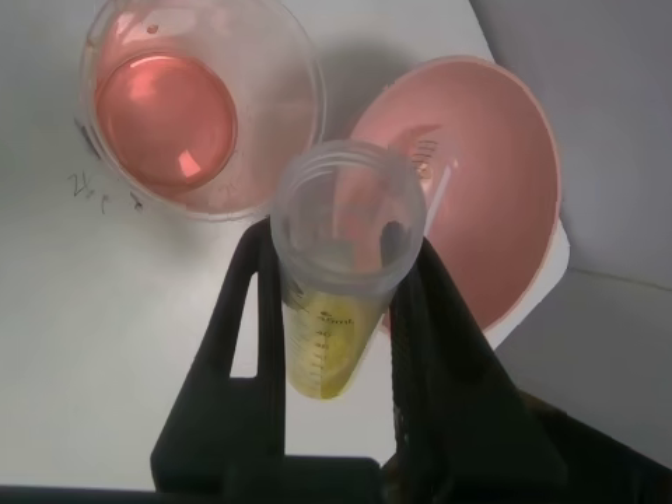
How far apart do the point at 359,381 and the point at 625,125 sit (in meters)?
0.237

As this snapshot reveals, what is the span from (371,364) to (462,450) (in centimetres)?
26.5

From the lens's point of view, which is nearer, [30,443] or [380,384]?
[30,443]

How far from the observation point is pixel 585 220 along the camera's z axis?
14.90 inches

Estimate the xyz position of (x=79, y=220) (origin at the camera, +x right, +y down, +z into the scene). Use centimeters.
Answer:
(-13.1, -1.6, 22.1)

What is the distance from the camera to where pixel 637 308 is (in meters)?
0.406

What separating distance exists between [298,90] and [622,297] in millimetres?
332

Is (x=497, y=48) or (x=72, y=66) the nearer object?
(x=72, y=66)

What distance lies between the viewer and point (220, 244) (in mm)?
259

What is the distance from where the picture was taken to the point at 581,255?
0.412 meters

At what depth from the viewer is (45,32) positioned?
0.662 ft

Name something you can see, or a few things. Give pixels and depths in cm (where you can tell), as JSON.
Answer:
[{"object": "tube", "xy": [332, 303], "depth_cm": 10.0}, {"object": "beaker", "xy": [200, 104]}]

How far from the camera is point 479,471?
0.214 feet

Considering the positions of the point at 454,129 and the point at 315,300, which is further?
the point at 454,129

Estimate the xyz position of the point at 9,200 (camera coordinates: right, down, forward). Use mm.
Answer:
(-158, -25, 205)

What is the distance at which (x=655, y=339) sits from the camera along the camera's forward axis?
1.372 feet

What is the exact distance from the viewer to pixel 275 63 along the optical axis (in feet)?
0.845

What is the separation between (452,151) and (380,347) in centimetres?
14.2
